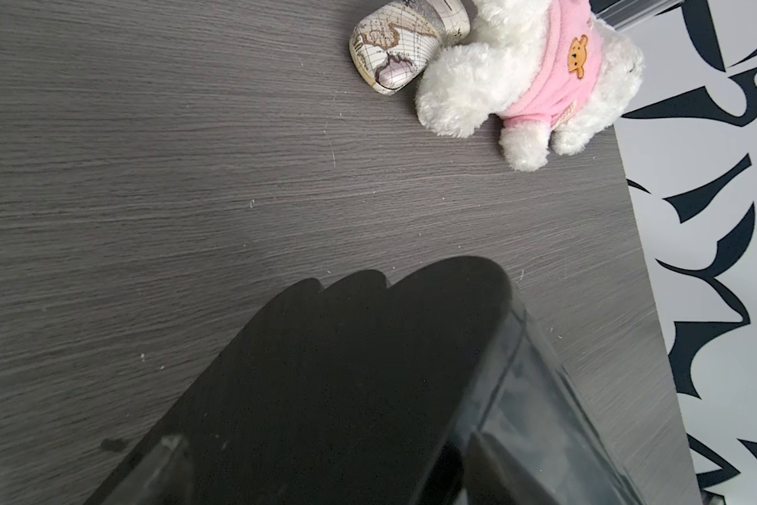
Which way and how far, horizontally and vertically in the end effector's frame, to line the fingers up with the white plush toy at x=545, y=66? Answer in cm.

right by 21.9, up by 4.8

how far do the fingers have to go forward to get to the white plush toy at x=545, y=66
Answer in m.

0.352

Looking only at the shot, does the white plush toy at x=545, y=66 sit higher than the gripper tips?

yes

